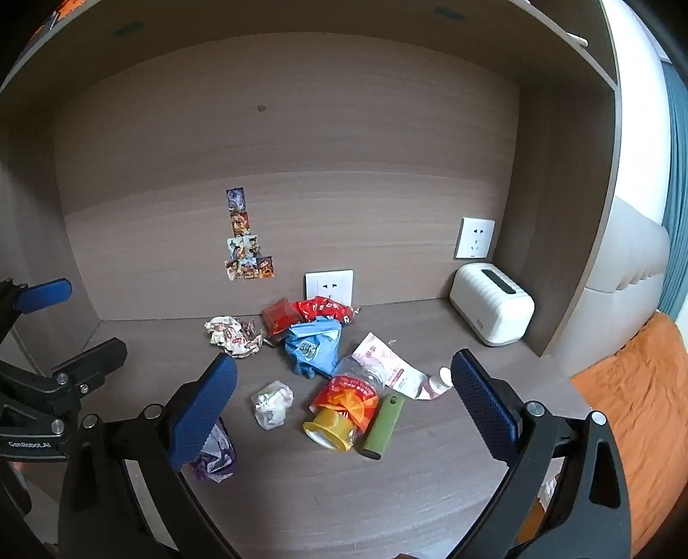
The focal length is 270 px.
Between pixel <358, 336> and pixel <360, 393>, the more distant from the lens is pixel <358, 336>.
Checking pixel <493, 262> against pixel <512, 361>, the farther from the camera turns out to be pixel <493, 262>.
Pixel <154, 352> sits 378 millimeters from the camera.
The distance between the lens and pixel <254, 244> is 421 millimeters.
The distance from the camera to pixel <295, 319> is 424 millimeters.
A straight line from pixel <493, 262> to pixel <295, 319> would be 440 millimeters long.
